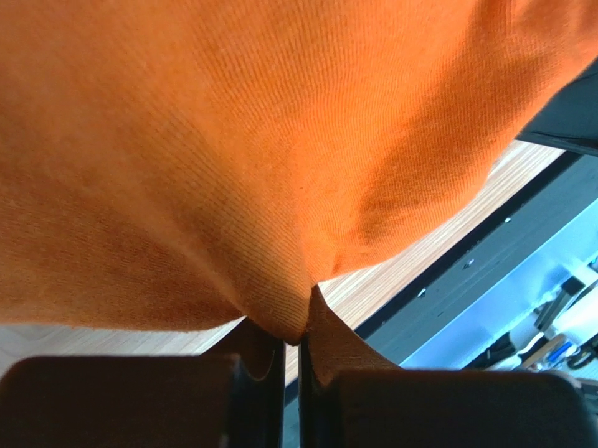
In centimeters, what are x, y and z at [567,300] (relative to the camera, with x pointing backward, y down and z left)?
(-69.1, 13.1, -46.0)

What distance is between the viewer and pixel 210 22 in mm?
72

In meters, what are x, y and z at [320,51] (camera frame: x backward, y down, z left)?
(-0.088, -0.037, -0.005)

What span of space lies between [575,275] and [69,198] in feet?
2.539

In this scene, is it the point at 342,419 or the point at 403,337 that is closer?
the point at 342,419

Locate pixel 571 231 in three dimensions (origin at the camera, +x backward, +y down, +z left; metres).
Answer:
(-0.390, 0.008, -0.263)

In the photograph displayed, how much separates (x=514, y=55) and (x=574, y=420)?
0.106 metres

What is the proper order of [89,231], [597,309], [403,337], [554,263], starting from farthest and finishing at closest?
[597,309], [554,263], [403,337], [89,231]

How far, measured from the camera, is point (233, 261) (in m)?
0.100

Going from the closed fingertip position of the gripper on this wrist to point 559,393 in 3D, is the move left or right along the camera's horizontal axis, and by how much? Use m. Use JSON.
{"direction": "right", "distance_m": 0.023}

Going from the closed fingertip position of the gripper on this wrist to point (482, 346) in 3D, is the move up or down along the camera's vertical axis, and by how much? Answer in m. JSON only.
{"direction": "down", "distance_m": 0.173}

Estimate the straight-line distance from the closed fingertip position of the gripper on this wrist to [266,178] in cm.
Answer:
6.0

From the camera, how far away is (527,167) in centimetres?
21.5

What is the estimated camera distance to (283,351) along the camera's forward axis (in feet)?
0.256

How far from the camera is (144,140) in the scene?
0.246ft

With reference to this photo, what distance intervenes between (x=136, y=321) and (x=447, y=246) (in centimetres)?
17.9

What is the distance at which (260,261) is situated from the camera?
102 millimetres

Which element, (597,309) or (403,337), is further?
(597,309)

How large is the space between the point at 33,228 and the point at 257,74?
54 millimetres

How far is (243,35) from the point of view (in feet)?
0.253

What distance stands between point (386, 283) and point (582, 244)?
0.408 m

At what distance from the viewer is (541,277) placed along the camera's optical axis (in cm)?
48.6

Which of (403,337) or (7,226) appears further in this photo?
(403,337)

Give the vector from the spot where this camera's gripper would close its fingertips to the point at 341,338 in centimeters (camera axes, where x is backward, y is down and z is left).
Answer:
(6.4, 0.4, -1.1)

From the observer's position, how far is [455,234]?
0.741 feet

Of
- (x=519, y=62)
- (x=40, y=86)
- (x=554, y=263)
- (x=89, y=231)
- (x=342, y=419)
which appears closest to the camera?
(x=342, y=419)

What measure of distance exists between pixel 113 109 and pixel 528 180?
0.232m
